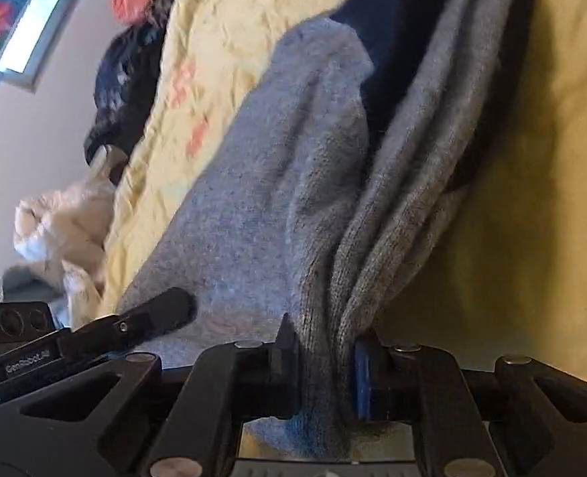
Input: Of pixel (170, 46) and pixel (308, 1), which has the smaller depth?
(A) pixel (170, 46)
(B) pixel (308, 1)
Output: (B) pixel (308, 1)
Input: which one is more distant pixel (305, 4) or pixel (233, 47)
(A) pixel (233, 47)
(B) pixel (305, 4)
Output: (A) pixel (233, 47)
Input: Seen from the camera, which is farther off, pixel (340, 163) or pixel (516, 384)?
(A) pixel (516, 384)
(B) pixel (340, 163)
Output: (B) pixel (340, 163)
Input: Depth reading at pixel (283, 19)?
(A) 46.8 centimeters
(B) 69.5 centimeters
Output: (A) 46.8 centimeters
